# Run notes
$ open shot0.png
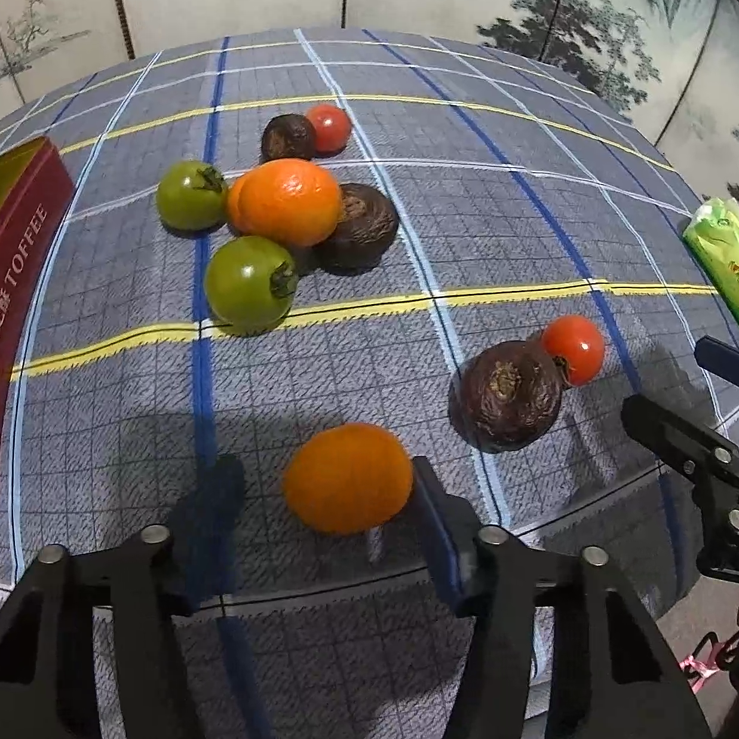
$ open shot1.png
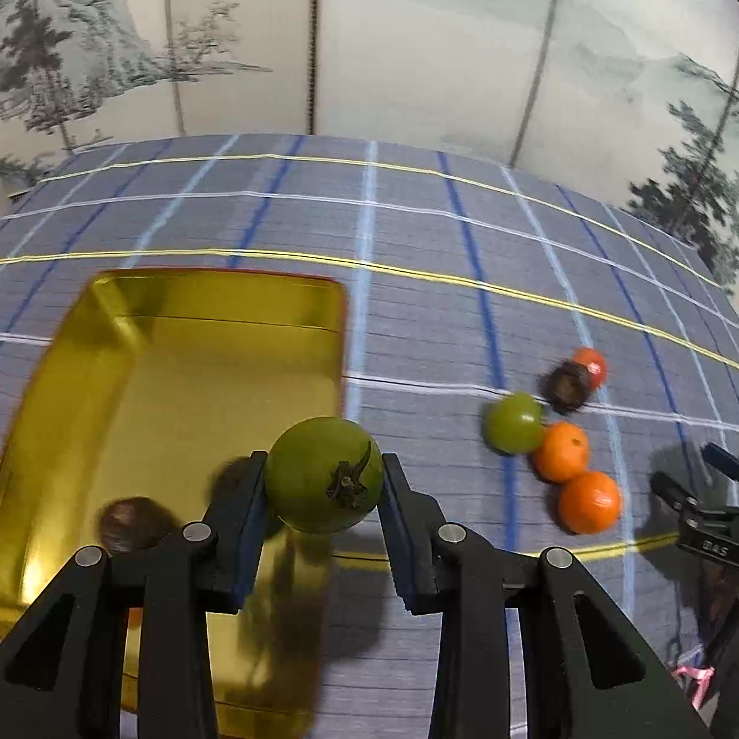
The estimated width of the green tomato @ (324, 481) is 0.035 metres.
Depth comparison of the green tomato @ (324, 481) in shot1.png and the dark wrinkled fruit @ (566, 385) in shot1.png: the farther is the dark wrinkled fruit.
